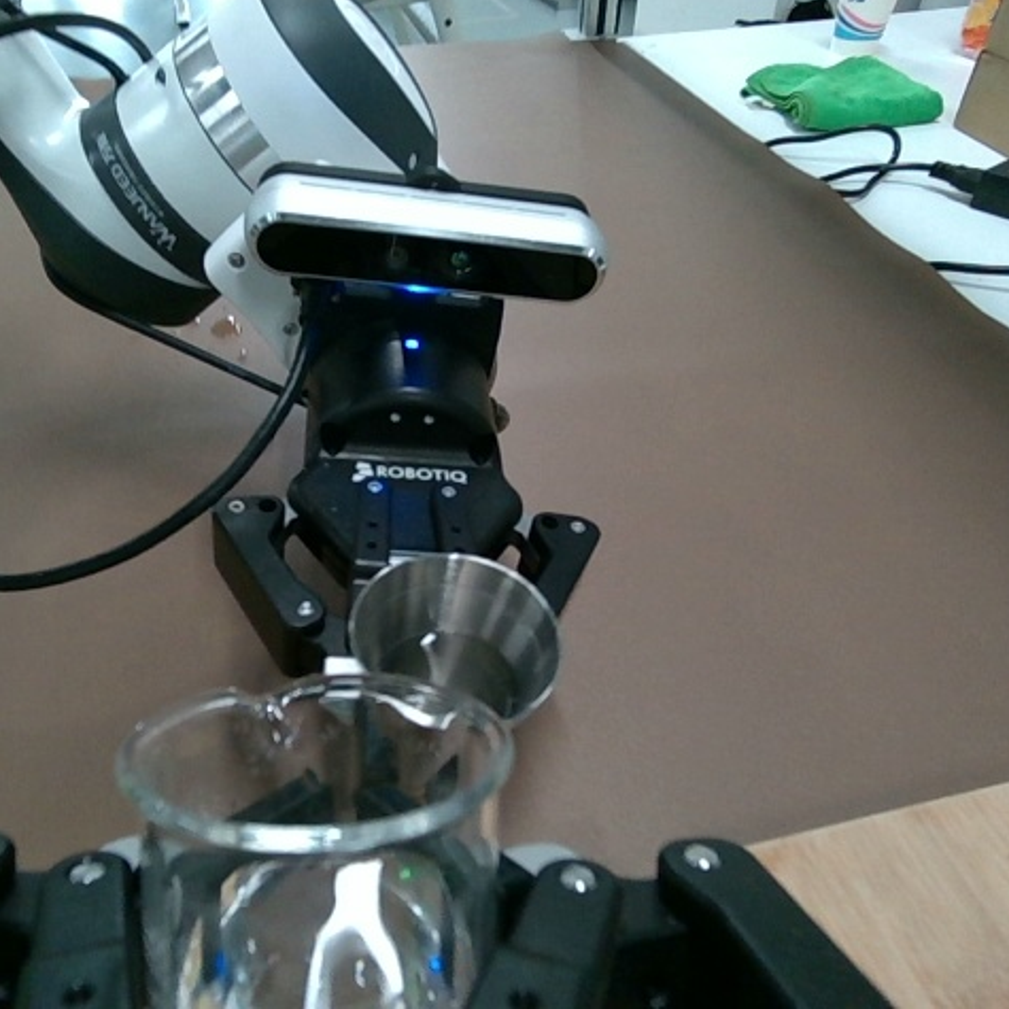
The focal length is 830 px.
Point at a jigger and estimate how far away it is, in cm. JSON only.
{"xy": [453, 631], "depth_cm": 22.5}
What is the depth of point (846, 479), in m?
0.417
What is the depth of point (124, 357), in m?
0.526
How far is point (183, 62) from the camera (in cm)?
29.1
